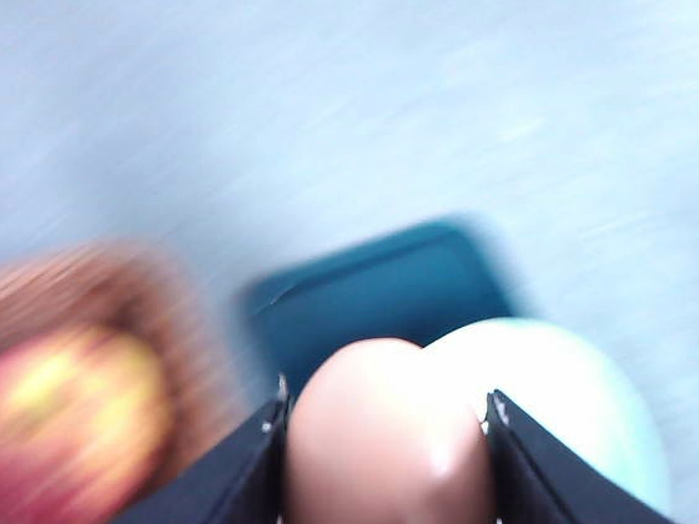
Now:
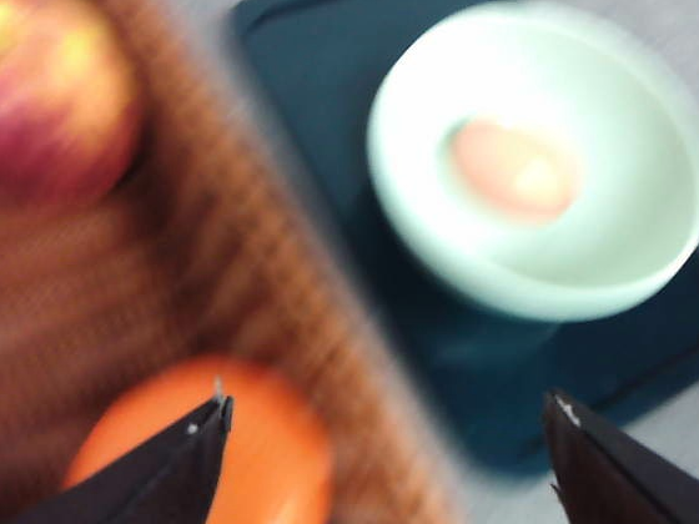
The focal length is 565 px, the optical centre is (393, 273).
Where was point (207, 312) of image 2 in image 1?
out of view
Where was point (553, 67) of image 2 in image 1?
[517, 365]
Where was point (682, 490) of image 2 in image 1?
on the gripper
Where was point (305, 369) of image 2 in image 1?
out of view
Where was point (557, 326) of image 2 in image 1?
out of view
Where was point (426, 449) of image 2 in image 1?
out of view
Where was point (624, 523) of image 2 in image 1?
on the gripper
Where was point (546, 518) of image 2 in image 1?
out of view
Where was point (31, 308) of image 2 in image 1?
out of view
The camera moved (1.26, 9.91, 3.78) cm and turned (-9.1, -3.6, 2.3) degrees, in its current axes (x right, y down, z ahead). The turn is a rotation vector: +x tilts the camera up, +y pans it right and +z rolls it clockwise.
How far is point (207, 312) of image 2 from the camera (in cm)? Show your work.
In image 1: out of view, so can't triangulate
Depth ≈ 23.1 cm
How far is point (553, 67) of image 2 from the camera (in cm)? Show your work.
In image 1: (517, 365)
Lens distortion: small
Without the rotation = (517, 365) rotated by (9.1, 3.6, -2.3) degrees = (555, 269)
Disparity in y = 269 − 67 = 202 px
Pixels from centre = 269 − 273 = -4 px
Depth = (focal length × move down − pixels from centre × move ahead) ÷ disparity = (565 × 9.91 − (-4) × 3.78) ÷ 202 = (5599.15 − (-15.12)) ÷ 202 = 5614.27 ÷ 202 = 27.8 cm
